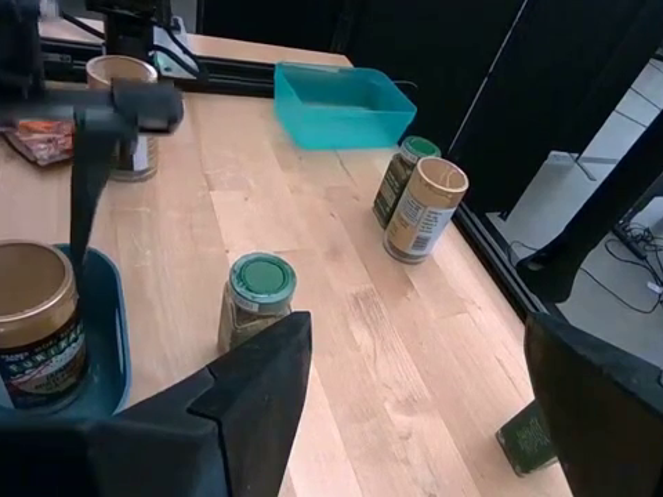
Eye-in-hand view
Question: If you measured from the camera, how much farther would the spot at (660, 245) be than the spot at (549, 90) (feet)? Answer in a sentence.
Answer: Measured from the camera, the spot at (660, 245) sits behind the spot at (549, 90) by 2.5 feet.

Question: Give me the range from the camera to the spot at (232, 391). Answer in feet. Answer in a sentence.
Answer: Seen from the camera, the spot at (232, 391) lies at a depth of 0.2 feet.

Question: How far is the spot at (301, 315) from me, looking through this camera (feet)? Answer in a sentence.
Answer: From where the picture was taken, the spot at (301, 315) is about 0.3 feet away.

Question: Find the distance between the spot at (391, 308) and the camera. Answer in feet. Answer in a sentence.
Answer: The range from the camera to the spot at (391, 308) is 1.5 feet.

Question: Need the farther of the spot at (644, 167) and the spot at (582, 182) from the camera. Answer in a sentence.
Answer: Depth comparison of the spot at (644, 167) and the spot at (582, 182): the farther is the spot at (582, 182).

